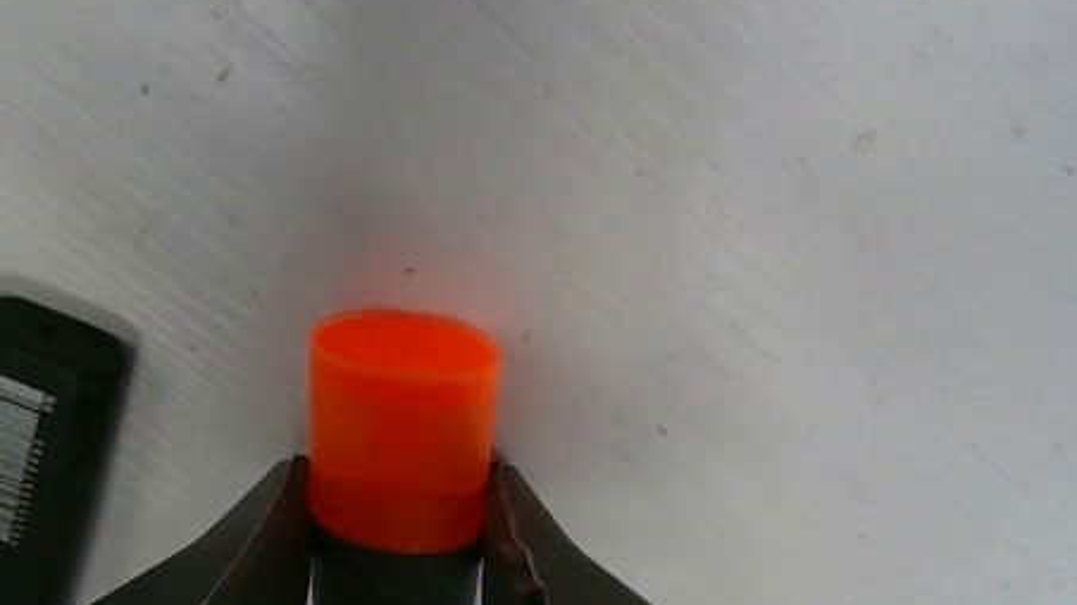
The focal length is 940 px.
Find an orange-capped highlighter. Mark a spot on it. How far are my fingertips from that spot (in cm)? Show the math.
Where the fingertips would meet: at (399, 484), depth ~ 14.9 cm
Orange-capped highlighter: at (403, 379), depth ~ 12.1 cm
Ahead = object depth - fingertip depth = 12.1 - 14.9 = -2.8 cm
Right of the fingertips ~ 0.2 cm
Down from the fingertips ~ -1.7 cm
Distance = sqrt(ahead**2 + right**2 + down**2) = sqrt((-2.8)**2 + 0.2**2 + (-1.7)**2) = 3.3 cm
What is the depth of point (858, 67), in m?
0.107
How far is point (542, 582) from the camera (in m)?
0.096
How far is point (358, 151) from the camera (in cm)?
11.9
